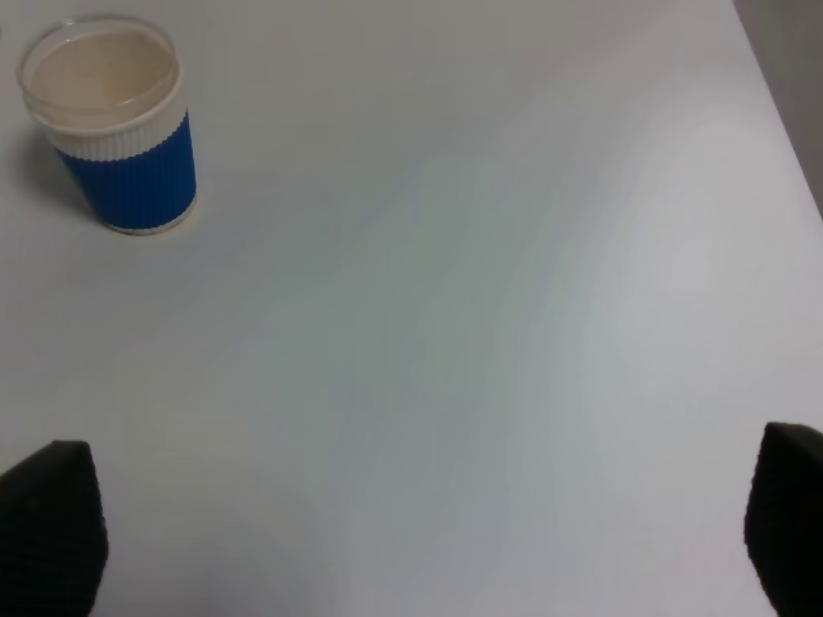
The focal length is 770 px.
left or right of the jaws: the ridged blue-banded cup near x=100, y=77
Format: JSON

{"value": "left"}

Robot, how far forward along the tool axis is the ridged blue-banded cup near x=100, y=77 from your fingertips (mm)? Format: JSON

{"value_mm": 301}

